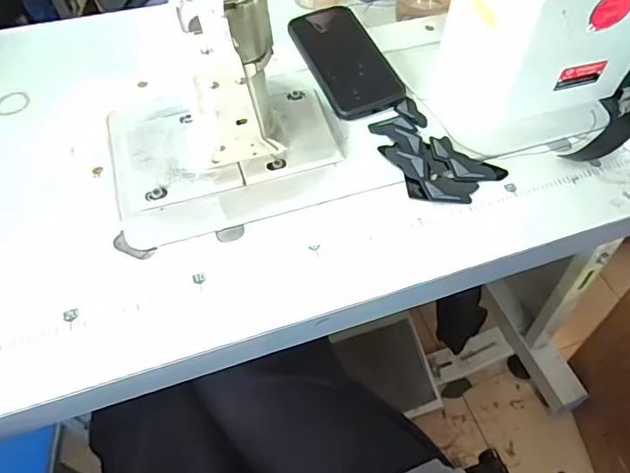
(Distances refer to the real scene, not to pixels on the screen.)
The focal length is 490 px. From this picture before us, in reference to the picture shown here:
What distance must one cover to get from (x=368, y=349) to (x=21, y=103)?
0.701 m

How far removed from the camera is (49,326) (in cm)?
41.0

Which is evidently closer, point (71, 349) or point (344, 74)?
point (71, 349)

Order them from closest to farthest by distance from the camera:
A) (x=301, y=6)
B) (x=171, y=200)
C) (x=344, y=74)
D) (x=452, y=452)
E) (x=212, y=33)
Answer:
(x=212, y=33) < (x=171, y=200) < (x=344, y=74) < (x=301, y=6) < (x=452, y=452)

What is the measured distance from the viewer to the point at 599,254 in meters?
0.761

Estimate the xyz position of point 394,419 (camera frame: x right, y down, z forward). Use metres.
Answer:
(0.078, 0.176, 0.475)

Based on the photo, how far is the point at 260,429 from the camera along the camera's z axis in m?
0.447

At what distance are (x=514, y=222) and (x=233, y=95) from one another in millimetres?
274

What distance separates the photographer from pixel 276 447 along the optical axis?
43.9cm

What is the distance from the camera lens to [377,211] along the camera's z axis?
458 millimetres

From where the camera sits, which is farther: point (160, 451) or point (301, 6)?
point (301, 6)

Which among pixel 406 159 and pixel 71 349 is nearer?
pixel 71 349

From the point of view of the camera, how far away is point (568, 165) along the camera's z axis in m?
0.474

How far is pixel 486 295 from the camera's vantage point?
3.677 feet

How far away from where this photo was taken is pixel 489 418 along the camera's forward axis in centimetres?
108.7

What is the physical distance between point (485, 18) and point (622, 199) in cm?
21.8

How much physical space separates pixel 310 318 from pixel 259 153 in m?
0.170

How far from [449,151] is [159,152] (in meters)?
0.284

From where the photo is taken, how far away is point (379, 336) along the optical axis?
1.021 metres

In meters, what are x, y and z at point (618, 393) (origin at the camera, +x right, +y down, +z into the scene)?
(0.554, 0.286, 0.855)

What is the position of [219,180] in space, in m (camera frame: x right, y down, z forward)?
(-0.087, -0.053, 0.472)

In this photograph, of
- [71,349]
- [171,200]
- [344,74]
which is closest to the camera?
[71,349]

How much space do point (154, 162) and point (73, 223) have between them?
0.088m
